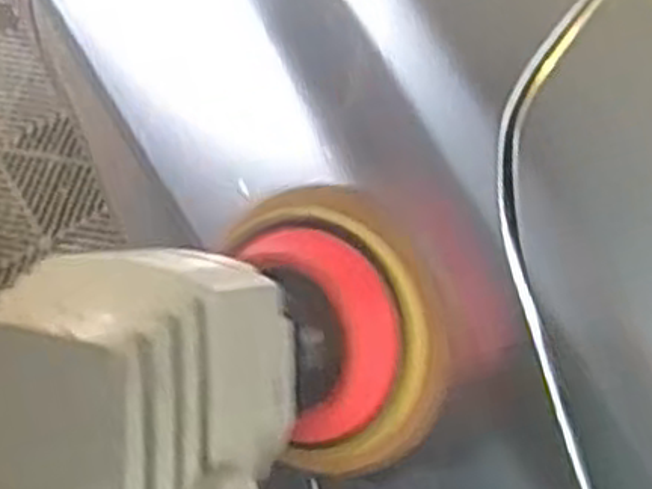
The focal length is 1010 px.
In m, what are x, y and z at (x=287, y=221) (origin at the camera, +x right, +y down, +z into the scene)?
(-0.012, -0.008, 0.356)

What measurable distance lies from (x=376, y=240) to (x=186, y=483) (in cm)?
12.1

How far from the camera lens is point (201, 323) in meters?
0.26

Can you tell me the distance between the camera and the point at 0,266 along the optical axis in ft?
5.06

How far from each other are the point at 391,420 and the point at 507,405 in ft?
0.19

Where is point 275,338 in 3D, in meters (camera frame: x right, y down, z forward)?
(-0.013, 0.026, 0.278)

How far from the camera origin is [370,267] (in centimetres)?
34.6

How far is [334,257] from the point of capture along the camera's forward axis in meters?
0.35

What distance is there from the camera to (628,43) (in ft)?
0.99

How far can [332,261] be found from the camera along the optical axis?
1.140 feet

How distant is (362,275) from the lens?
346 millimetres

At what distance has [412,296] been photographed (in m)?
0.34

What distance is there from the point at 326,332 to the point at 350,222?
39 mm

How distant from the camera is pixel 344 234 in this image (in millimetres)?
351

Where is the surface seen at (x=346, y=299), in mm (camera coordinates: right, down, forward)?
(8, 19, 342)
